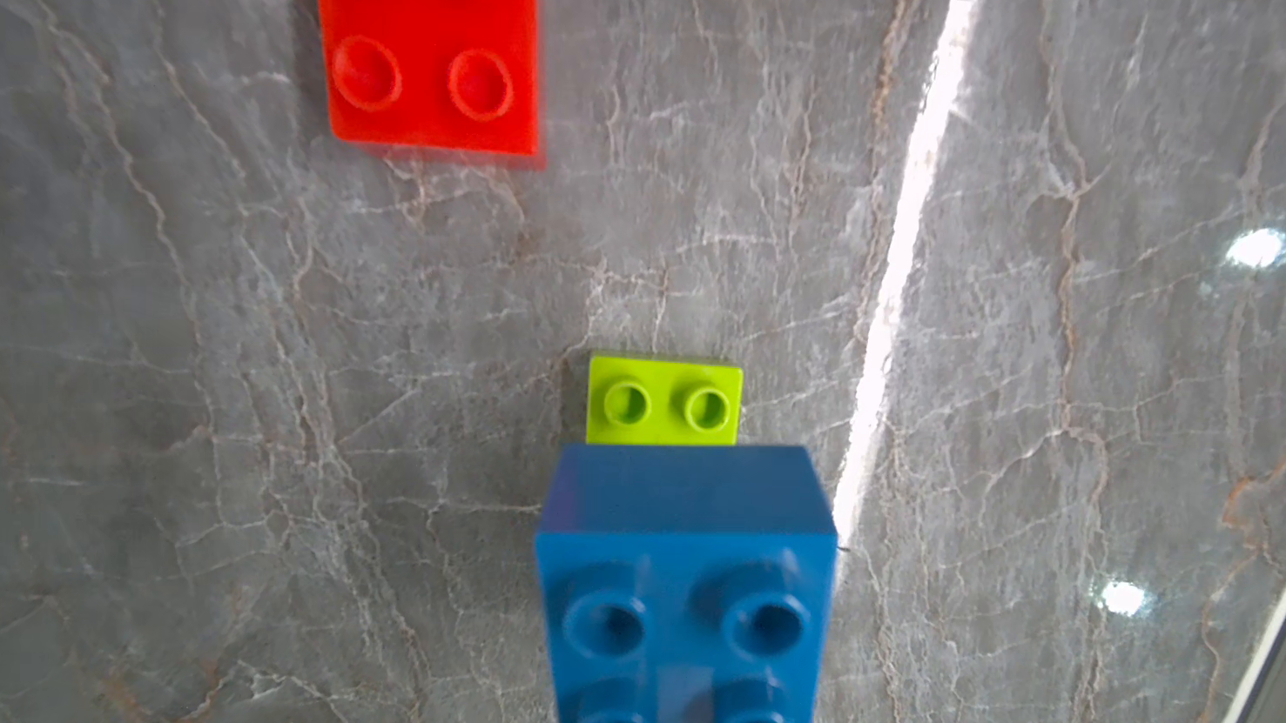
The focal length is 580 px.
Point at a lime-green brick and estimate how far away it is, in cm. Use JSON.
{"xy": [657, 402], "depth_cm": 11.7}
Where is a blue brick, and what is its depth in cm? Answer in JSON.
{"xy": [687, 540], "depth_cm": 6.2}
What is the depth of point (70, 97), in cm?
9.6
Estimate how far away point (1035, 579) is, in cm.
15.5
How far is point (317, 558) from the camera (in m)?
0.124
